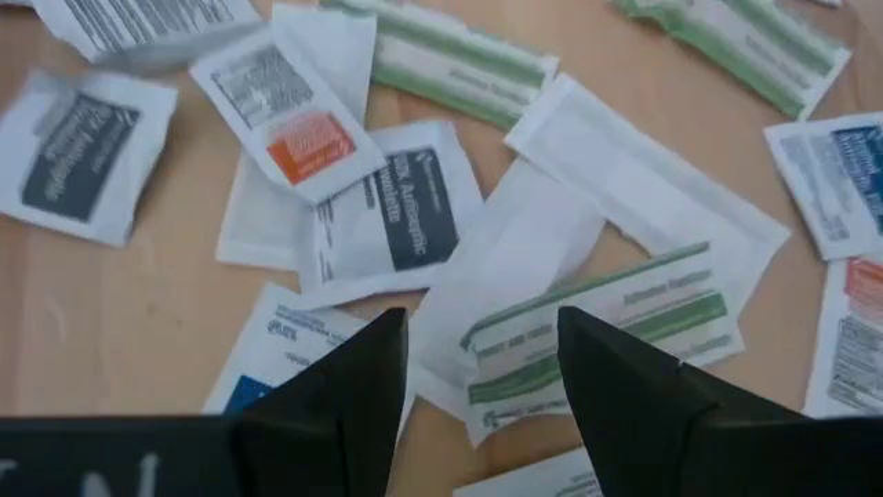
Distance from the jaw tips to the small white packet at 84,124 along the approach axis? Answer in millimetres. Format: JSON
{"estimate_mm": 37}
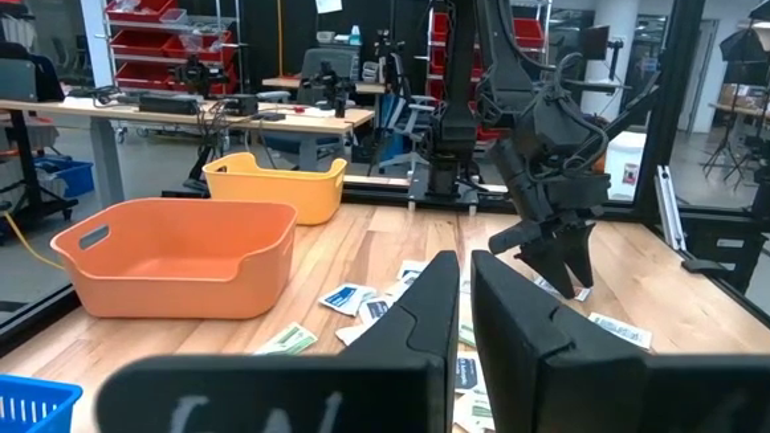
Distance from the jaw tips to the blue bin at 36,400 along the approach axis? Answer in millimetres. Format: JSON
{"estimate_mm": 100}
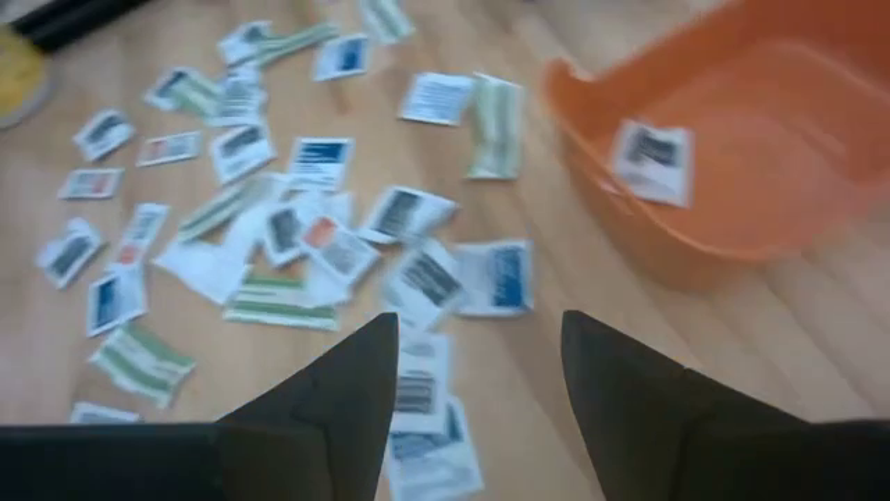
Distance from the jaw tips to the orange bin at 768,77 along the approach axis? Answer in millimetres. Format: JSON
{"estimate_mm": 211}
